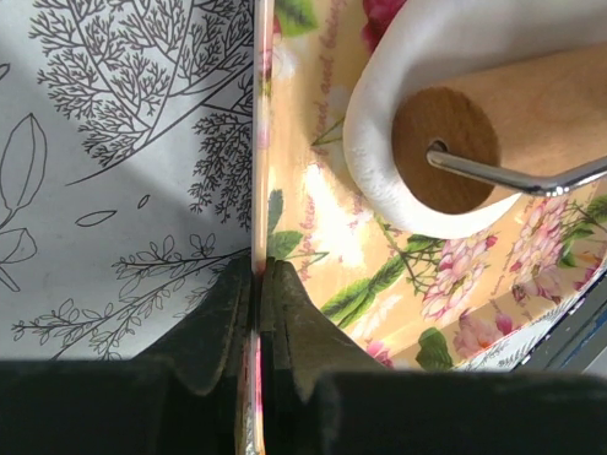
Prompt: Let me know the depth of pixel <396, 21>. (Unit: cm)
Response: 12.1

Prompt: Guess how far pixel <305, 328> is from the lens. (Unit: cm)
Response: 9.3

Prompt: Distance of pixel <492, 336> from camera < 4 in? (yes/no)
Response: no

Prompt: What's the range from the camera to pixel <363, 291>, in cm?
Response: 18.7

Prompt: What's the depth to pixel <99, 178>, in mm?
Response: 111

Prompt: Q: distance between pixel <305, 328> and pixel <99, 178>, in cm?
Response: 5.5

